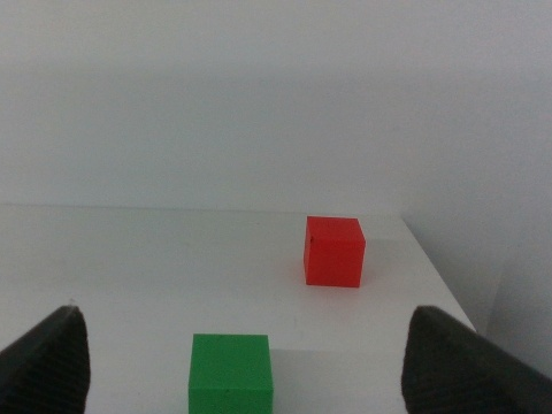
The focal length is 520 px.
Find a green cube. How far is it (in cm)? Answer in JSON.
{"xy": [230, 370], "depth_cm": 31.4}
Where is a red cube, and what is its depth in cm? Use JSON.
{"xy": [334, 252], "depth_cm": 48.3}
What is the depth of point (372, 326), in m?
0.44
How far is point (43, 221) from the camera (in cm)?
57.7
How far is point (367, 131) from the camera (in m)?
0.61
